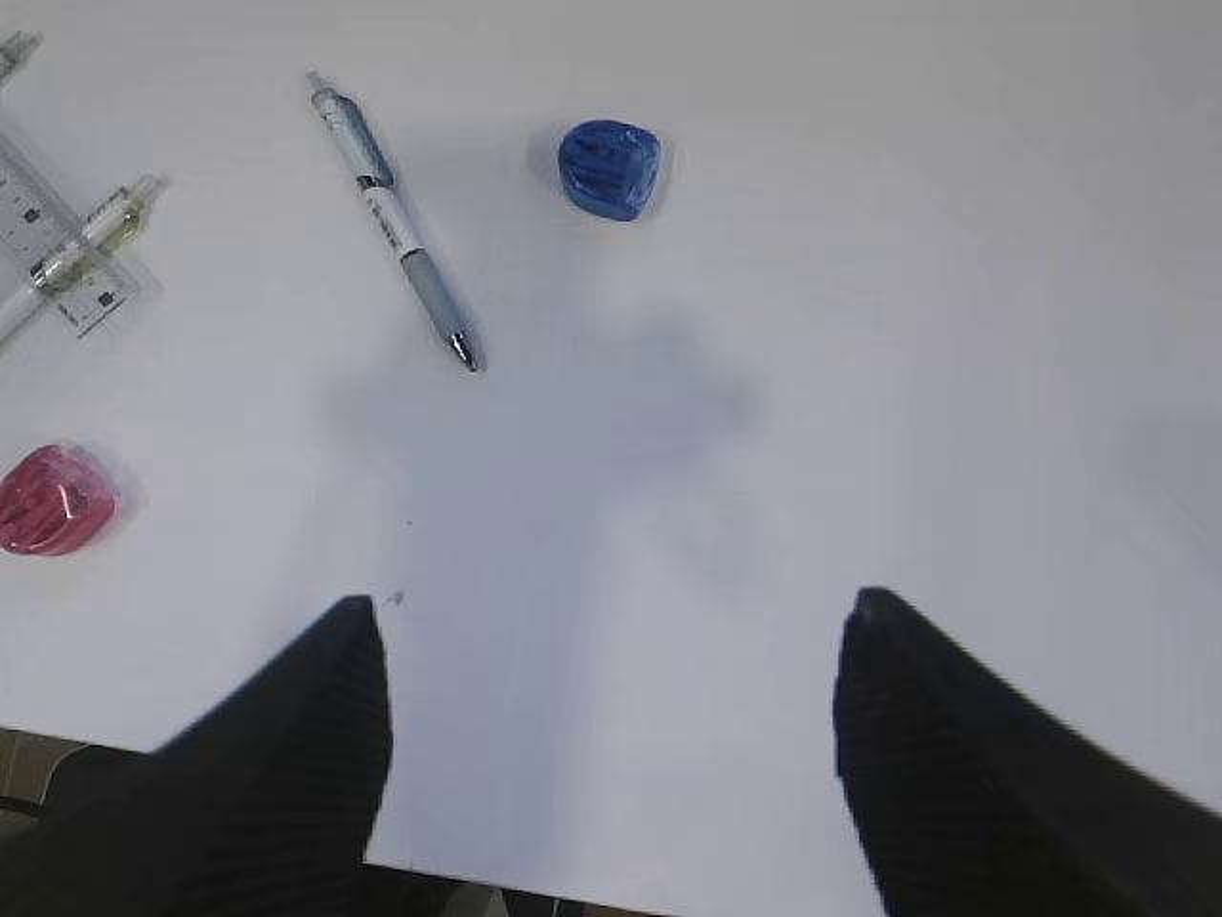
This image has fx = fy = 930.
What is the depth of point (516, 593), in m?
0.37
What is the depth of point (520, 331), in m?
0.39
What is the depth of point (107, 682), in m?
0.37
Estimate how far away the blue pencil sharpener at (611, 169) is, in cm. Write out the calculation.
Real size ≈ 4.2 cm
Opposite edges: (557, 156), (656, 180)
Size in the image = √((656 − 557)² + (180 − 156)²) = 102 px
Distance from the camera = focal length × real size / size in the image = 930 × 4.2 / 102 = 38.3 cm
